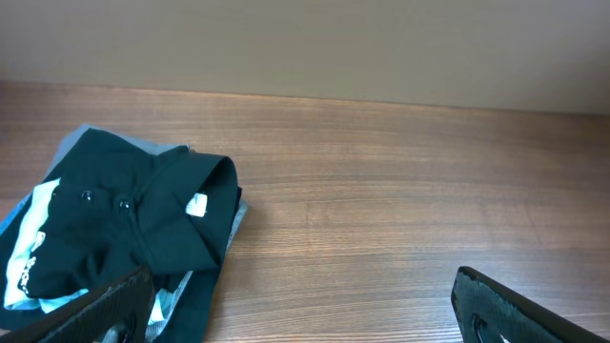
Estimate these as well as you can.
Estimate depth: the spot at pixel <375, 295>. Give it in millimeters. Roughly 507 millimeters.
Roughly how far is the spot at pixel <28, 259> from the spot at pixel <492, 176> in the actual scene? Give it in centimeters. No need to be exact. Roughly 81 centimeters.
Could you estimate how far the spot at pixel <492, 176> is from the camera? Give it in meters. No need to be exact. Roughly 0.69 meters.
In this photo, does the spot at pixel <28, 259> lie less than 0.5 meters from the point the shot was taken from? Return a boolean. True
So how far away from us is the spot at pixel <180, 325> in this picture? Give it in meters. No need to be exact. Roughly 0.39 meters.
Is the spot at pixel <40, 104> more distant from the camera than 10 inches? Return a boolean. True
